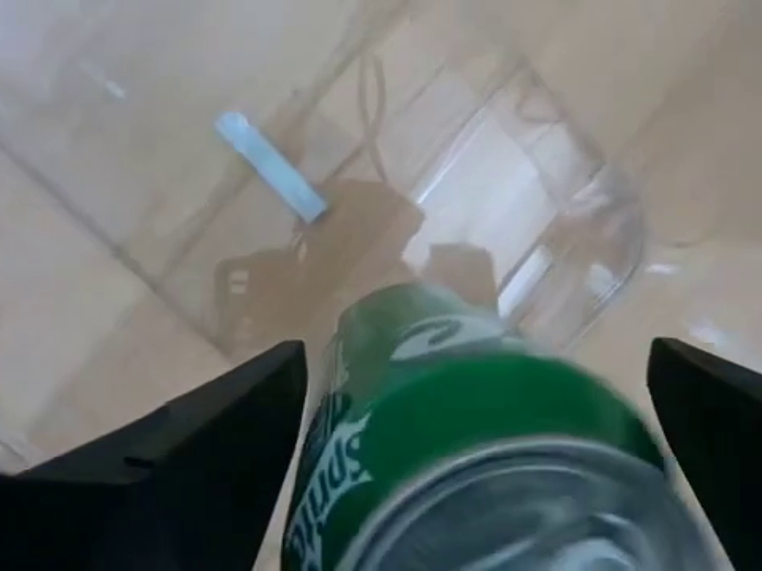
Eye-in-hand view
The green Sprite can lies roughly 47 mm from the fingertips.
